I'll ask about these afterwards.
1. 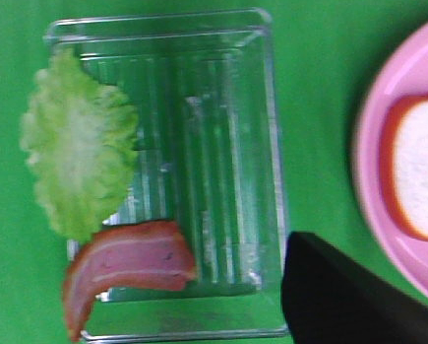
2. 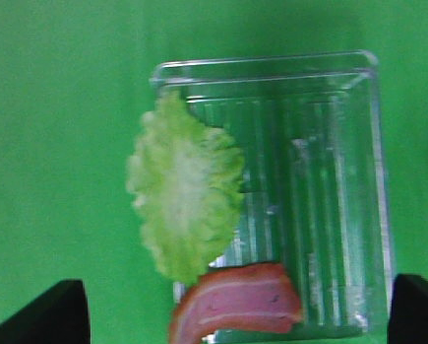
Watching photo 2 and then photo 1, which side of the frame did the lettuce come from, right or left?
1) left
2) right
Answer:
2
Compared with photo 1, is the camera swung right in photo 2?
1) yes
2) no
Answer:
2
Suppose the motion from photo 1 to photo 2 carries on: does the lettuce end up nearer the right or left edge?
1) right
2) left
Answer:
1
